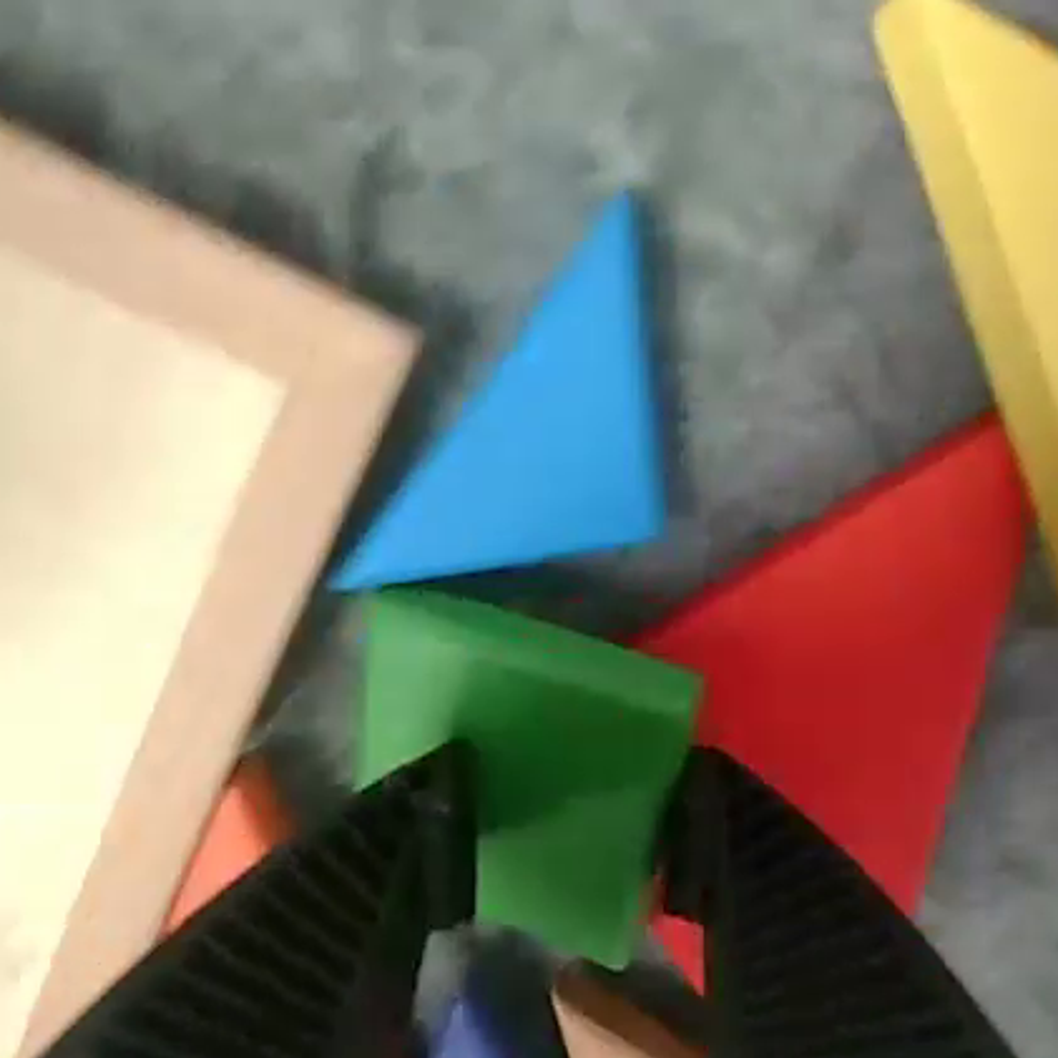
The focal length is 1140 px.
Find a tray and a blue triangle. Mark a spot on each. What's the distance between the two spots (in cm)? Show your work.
Tray: at (322, 463), depth ≈ 11.1 cm
Blue triangle: at (531, 453), depth ≈ 11.2 cm
Offset across the image ≈ 2.0 cm
Depth offset = 11.2 − 11.1 = 0.1 cm
Total distance = √(offset across the image² + depth offset²) = √(2.0² + 0.1²) = 2.0 cm
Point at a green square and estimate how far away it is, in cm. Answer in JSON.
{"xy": [531, 740], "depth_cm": 11.4}
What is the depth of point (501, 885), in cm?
12.2
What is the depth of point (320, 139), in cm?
11.1
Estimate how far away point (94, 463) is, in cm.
11.8
